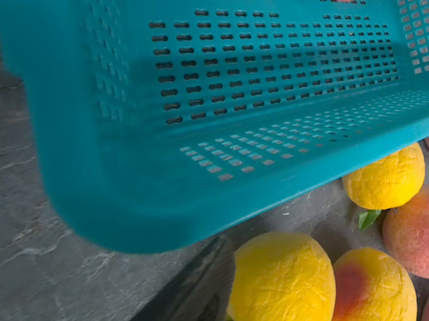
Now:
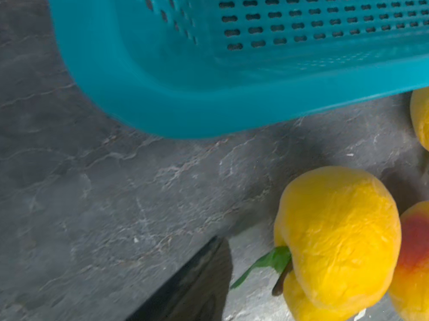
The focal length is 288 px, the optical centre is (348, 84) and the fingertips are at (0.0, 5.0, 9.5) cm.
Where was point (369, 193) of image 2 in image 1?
[309, 257]
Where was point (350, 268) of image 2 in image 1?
out of view
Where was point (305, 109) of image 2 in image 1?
[263, 206]
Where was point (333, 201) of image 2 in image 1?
[278, 271]
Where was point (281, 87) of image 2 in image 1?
[245, 189]
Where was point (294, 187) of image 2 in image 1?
[238, 260]
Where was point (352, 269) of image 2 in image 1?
out of view
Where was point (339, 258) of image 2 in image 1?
out of view
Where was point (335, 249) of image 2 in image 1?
[282, 317]
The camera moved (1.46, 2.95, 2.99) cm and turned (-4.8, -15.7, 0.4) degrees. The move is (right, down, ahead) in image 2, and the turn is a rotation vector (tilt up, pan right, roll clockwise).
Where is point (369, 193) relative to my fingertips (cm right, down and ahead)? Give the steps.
In image 1: (309, 257)
Lens distortion: small, but non-square pixels can throw off triangulation
Depth by eye: about 15.1 cm
Right of the camera: about 1.1 cm
Down from the camera: about 5.3 cm
Offset = (right, down, depth) - fingertips = (1.1, 5.3, 15.1) - (0.0, 5.0, 9.5) = (1.1, 0.3, 5.6) cm
Between the fingers? no
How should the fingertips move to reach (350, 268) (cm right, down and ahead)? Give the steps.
In image 1: out of view, so can't triangulate
Depth by eye: about 13.2 cm
Right of the camera: about 0.1 cm
Down from the camera: about 7.9 cm
Offset = (right, down, depth) - fingertips = (0.1, 7.9, 13.2) - (0.0, 5.0, 9.5) = (0.1, 2.9, 3.7) cm
Between the fingers? no
